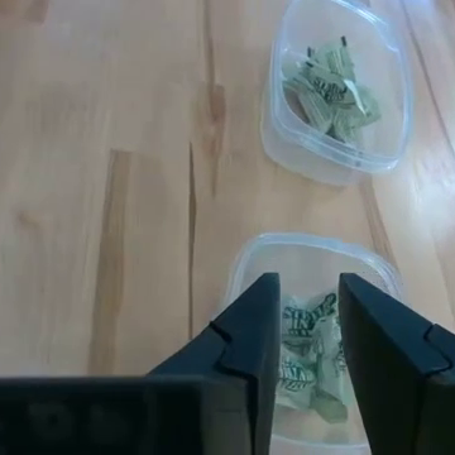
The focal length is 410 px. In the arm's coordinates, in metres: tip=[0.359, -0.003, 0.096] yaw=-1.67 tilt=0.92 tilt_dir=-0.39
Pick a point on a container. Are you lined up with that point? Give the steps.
Container: pixel (376, 56)
Where the gripper would land if lowered vertically: (222, 365)
Error right in the picture: about 0.095 m
Error up in the picture: about 0.224 m
Picture right, in the arm's axes = (cos(yaw), sin(yaw)) = (cos(-1.67), sin(-1.67)) = (-0.099, -0.995)
Picture up, in the arm's axes = (-sin(yaw), cos(yaw)) = (0.995, -0.099)
Move = error right * picture right + error up * picture up = 0.095 * (-0.099, -0.995) + 0.224 * (0.995, -0.099) = (0.213, -0.117) m
New position = tip + move = (0.359, -0.003) + (0.213, -0.117) = (0.572, -0.120) m
Length of the move = sqrt(0.213^2 + (-0.117)^2) = 0.243 m
Lined up (within 0.02 m)? 0.243 >= 0.02, so no
